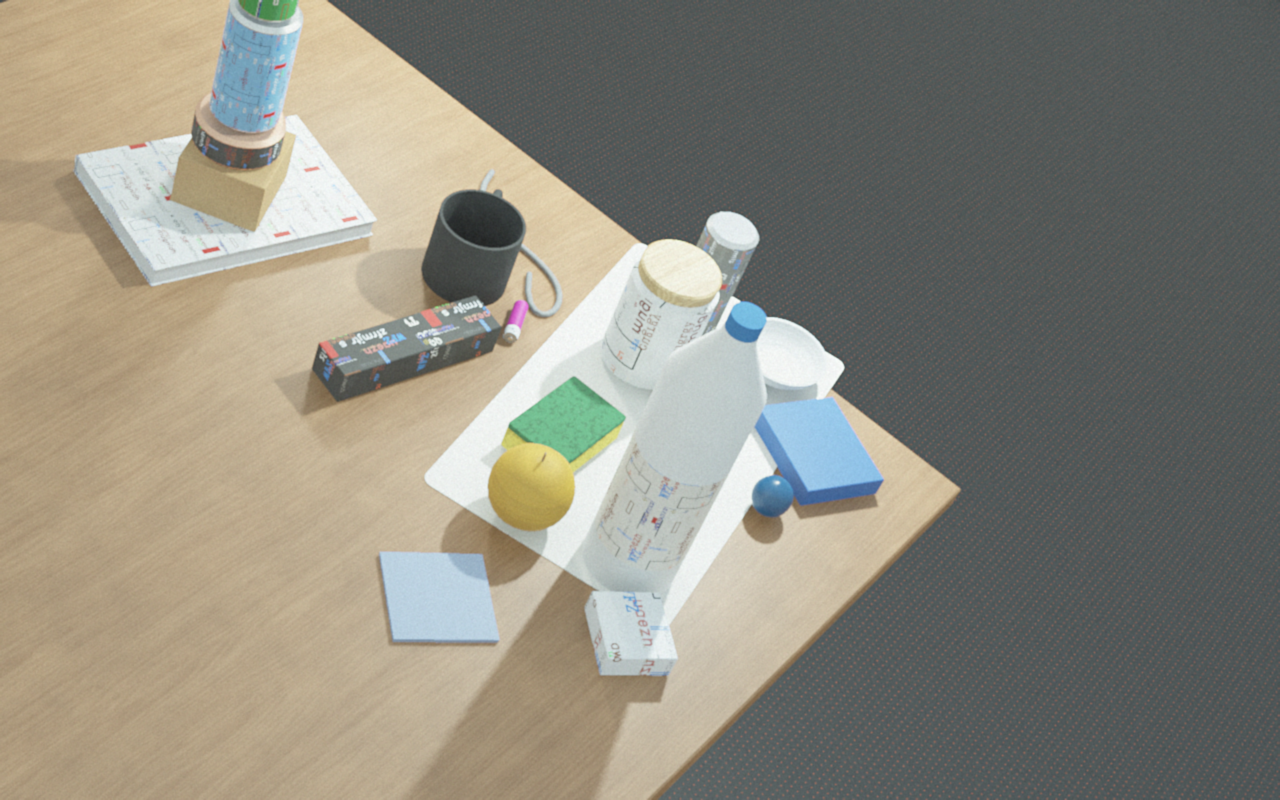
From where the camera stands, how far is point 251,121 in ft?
5.828

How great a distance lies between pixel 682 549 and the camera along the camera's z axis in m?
1.665

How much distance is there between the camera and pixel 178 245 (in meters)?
1.792

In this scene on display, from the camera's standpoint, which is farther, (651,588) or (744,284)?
(744,284)

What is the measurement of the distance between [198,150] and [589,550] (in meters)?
0.528

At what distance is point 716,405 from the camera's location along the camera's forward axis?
153.6 centimetres

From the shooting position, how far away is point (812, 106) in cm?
374.0

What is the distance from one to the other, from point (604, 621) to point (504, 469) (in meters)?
0.159

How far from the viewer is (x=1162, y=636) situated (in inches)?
119.11

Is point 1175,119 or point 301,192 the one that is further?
point 1175,119

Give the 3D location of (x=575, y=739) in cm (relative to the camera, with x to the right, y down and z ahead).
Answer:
(-5.3, 27.7, 157.5)

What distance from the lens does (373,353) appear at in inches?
69.06

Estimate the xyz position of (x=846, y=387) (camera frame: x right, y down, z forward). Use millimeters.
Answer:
(342, -21, 3198)

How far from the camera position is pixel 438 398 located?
1.791m

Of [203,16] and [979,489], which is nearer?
[203,16]

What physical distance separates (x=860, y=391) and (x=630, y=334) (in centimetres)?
141.2

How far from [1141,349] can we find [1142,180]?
54.6 cm
